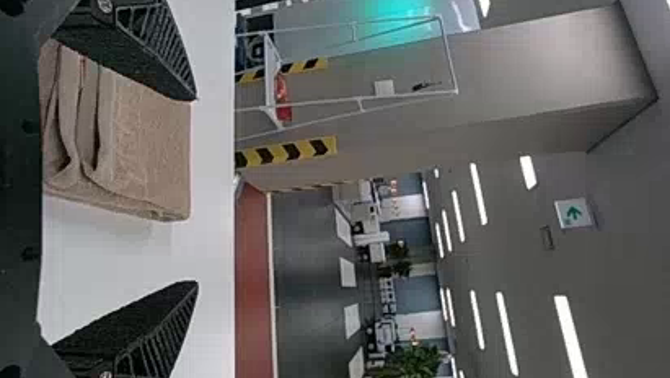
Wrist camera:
Work out how much farther pixel (330, 307) lies from the camera than pixel (589, 69) does. Reply in plain English. Roughly 3.23 m farther from the camera.
Are the camera and the towel at pixel (142, 150) separated by more than 0.19 m? Yes.
Which one is closer to the lens, pixel (260, 277) or pixel (515, 232), in this image? Reply in plain English. Pixel (260, 277).
Can you tell me which is farther away, pixel (338, 210) or pixel (263, 173)? Reply in plain English. Pixel (338, 210) is further away.
How far do you reckon pixel (589, 69) is from the towel at pixel (142, 150)? Reply in plain English. About 2.55 m.
In this picture, how far from the camera is pixel (623, 181)? Reply in plain English. About 2.39 m from the camera.
Determine the distance from pixel (263, 173) to pixel (515, 232). Reply in plain English. It comes to 3.69 m.
